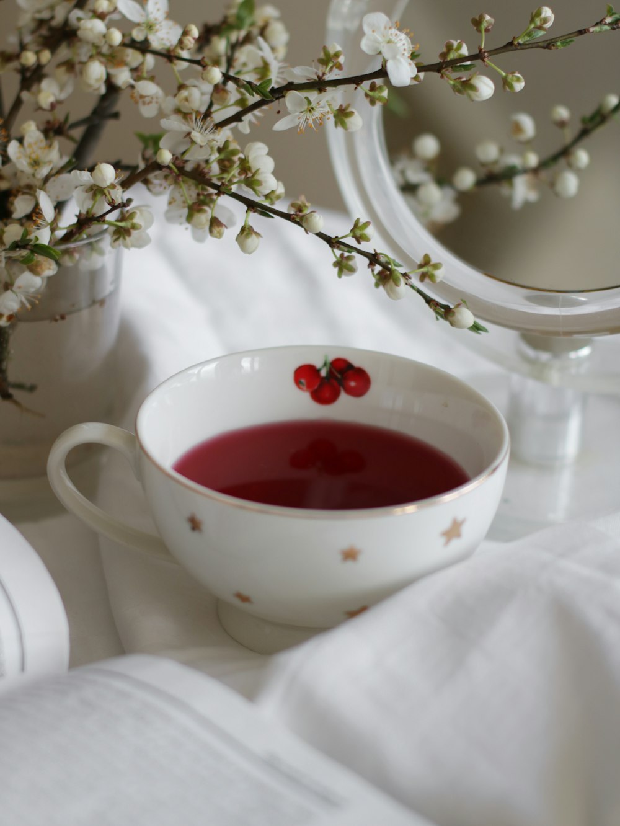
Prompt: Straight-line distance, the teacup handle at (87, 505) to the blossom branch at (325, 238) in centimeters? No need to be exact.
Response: Close to 11cm.

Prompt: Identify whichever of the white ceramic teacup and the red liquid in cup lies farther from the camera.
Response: Looks like the red liquid in cup.

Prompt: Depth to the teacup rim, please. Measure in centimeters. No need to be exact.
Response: It's 35cm away.

